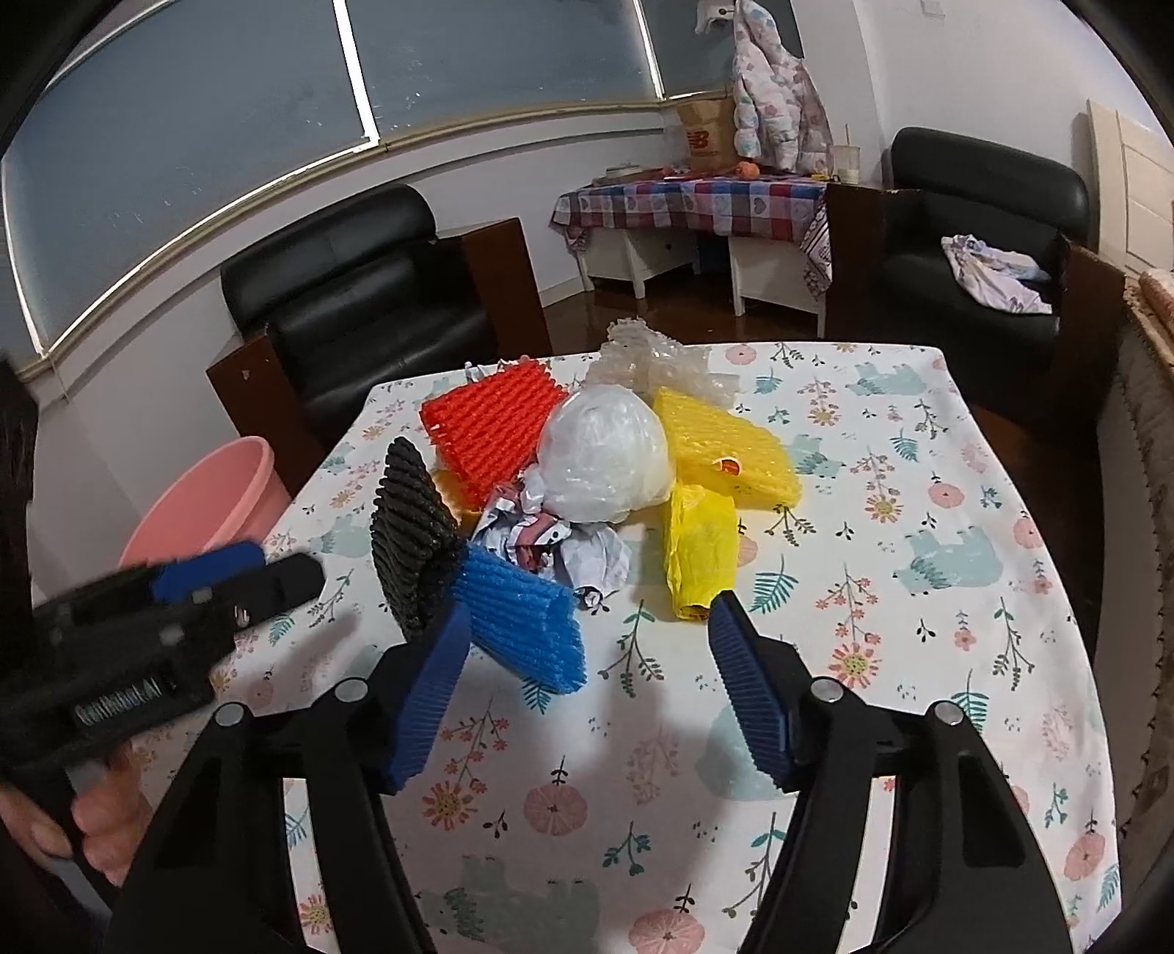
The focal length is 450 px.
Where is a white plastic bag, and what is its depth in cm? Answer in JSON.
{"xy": [605, 465], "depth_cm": 18.0}
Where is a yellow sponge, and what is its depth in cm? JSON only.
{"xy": [719, 452], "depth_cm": 19.6}
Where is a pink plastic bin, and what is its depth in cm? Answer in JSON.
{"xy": [230, 494], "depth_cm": 38.1}
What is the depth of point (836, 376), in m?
0.290
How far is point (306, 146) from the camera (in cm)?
106.9
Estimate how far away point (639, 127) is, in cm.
184.2
